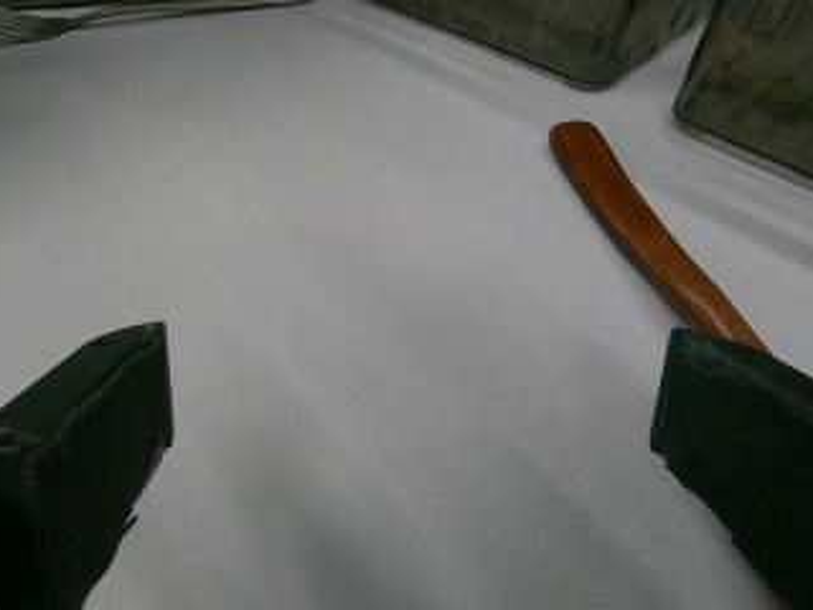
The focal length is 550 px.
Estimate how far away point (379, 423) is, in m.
0.132
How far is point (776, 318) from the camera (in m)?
0.138
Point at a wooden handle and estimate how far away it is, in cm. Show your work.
Location: (641, 230)
Opposite edges: (631, 262), (669, 232)
Size in pixels = √((669 − 631)² + (262 − 232)²) = 48 px
Real size ≈ 1.3 cm
Distance from the camera = focal length × real size ÷ size in pixels = 550 × 1.3 ÷ 48 = 14.9 cm
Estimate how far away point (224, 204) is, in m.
0.187
